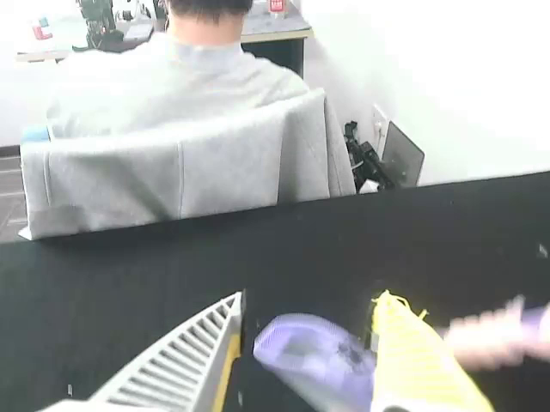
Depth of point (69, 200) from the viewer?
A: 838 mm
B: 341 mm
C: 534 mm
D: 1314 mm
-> C
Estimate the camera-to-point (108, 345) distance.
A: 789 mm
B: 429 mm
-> B
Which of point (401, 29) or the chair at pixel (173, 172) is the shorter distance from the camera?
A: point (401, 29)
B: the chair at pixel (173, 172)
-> B
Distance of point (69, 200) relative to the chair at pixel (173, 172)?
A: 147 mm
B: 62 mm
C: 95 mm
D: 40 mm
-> A
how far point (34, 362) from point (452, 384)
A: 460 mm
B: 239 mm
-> A
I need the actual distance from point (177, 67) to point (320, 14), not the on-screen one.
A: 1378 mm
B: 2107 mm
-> A
